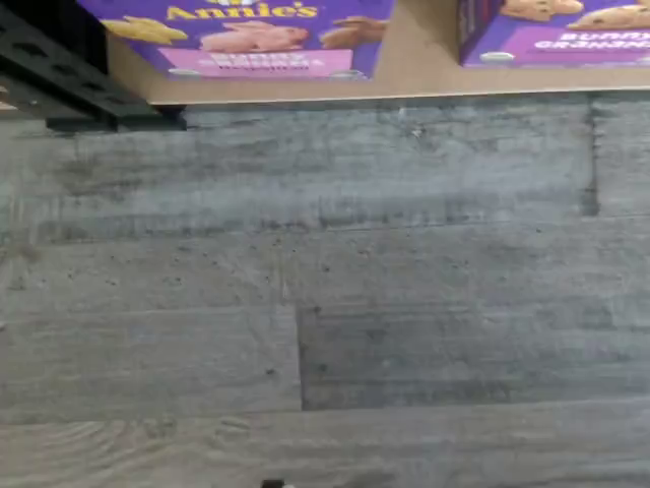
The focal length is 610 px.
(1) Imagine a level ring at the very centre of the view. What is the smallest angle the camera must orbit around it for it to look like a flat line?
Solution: Roughly 88 degrees
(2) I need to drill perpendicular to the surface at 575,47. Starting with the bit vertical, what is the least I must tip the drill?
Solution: Roughly 90 degrees
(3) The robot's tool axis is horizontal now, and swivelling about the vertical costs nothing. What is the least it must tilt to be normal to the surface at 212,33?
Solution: Roughly 2 degrees
